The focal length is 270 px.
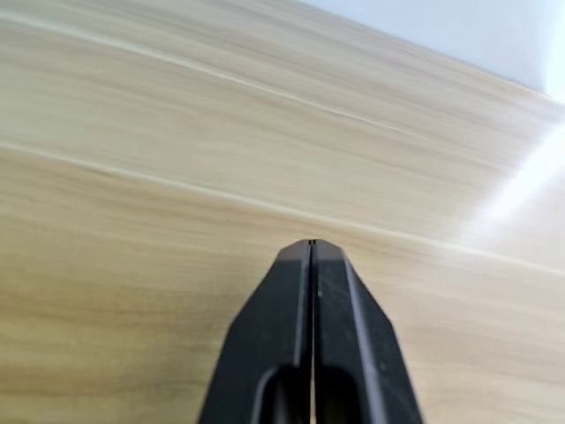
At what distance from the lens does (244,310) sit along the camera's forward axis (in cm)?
6.3

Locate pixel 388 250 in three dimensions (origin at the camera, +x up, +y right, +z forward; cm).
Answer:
(-1.3, 5.4, 14.5)

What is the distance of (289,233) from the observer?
135 mm

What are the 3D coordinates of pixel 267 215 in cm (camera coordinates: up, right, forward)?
(0.6, -1.1, 13.8)

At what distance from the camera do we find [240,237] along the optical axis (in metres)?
0.126

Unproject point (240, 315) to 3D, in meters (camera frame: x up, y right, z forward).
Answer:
(-0.021, -0.011, 0.063)

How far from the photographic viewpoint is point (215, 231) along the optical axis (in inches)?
4.92

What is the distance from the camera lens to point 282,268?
73 millimetres

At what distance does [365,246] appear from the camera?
0.468 ft

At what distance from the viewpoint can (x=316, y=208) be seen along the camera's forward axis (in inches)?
5.89

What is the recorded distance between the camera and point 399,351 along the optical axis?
0.059 m

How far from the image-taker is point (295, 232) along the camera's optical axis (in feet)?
0.449
